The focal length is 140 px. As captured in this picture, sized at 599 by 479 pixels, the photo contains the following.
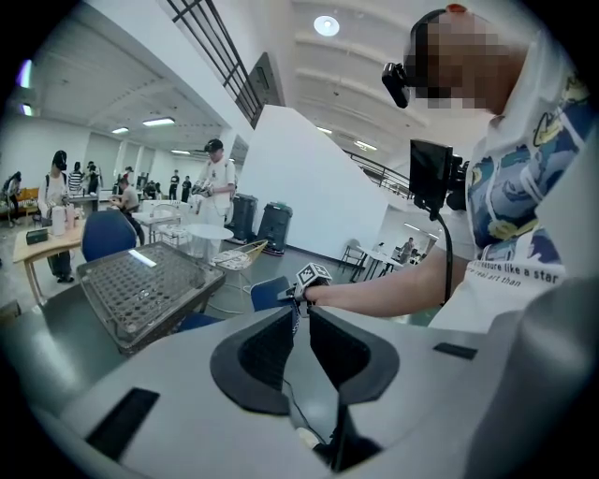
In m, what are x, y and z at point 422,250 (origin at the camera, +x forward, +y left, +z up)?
(5.346, -5.599, -0.605)

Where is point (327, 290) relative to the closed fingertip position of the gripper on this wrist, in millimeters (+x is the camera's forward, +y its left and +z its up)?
(264, -63, -95)

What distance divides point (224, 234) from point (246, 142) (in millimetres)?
3016

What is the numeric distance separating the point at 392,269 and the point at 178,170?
8.648 metres

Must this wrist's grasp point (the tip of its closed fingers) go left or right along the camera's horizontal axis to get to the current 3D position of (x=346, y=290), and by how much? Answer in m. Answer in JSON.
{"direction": "right", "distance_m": 0.111}

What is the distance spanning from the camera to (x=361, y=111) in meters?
4.191

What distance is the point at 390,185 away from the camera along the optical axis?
453.0cm

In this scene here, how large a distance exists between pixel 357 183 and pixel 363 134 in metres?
4.389

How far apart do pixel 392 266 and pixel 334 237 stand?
1.576m

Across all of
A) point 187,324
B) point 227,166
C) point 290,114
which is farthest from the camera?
point 290,114

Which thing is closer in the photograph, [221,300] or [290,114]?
[221,300]

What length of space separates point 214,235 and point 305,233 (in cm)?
244.6

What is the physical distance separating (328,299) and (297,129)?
3.982 meters

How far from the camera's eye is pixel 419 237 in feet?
17.257

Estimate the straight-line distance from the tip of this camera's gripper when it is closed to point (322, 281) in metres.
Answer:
0.322

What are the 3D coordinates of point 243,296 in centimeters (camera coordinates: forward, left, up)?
(149.9, 66.7, -68.4)

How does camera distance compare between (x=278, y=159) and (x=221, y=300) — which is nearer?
(x=221, y=300)

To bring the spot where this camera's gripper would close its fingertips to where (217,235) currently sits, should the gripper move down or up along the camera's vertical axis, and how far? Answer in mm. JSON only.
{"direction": "up", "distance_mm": 73}

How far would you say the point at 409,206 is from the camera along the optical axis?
14.133 feet

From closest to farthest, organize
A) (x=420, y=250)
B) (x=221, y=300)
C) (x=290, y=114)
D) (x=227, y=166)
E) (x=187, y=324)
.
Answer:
(x=187, y=324) < (x=221, y=300) < (x=227, y=166) < (x=290, y=114) < (x=420, y=250)

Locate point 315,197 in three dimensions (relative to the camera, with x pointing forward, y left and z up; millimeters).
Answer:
(3369, -353, 966)

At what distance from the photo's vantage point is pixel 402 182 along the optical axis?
176.71 inches

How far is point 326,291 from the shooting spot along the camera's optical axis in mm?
372

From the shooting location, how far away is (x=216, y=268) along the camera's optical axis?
758mm

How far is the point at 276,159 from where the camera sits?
324.7 cm

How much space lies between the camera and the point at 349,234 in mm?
3505

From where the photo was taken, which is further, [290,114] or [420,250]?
[420,250]
